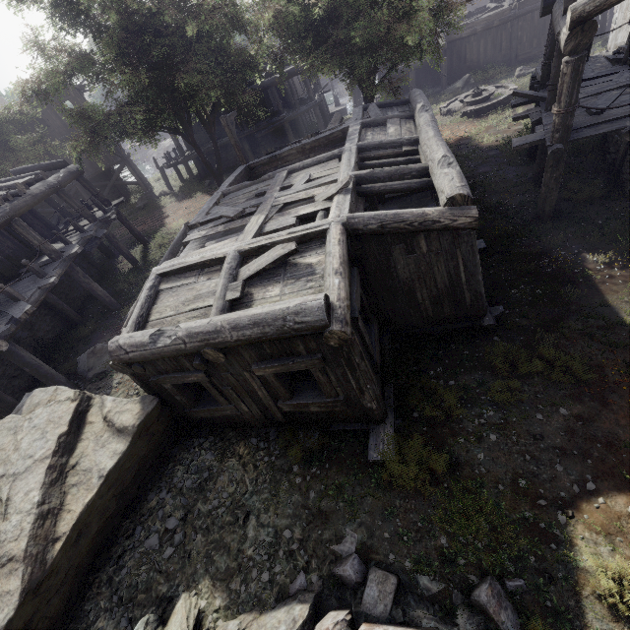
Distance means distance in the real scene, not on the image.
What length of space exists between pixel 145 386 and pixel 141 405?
43cm

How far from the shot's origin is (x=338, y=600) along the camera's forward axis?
14.6 feet

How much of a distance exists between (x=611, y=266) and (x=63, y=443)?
1241cm

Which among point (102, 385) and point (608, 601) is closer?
point (608, 601)

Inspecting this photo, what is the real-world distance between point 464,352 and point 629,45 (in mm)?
11225

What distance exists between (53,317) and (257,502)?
12.8m

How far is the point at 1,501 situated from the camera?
5305 mm

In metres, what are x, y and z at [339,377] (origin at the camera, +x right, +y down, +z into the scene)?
(0.42, 1.08, 5.43)

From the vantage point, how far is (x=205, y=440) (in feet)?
23.8

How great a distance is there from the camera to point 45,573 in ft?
15.2

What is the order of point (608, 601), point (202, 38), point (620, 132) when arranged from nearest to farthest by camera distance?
1. point (608, 601)
2. point (620, 132)
3. point (202, 38)

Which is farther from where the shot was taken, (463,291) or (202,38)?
(202,38)

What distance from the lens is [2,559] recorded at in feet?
15.0

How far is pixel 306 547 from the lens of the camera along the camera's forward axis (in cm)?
512

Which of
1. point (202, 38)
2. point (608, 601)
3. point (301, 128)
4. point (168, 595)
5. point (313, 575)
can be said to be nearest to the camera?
point (608, 601)

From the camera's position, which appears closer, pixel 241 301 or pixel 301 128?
pixel 241 301

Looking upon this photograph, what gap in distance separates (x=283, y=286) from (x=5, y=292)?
9.69 m

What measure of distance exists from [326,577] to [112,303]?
43.9ft

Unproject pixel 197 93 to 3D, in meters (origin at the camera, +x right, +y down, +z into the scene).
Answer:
(-6.13, -11.57, 16.42)

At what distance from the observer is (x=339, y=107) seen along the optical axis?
37250 mm

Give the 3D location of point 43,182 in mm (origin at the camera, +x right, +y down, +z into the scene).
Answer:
(-11690, -5707, 13578)

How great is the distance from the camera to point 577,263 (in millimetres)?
7797

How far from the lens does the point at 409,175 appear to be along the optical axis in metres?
7.29
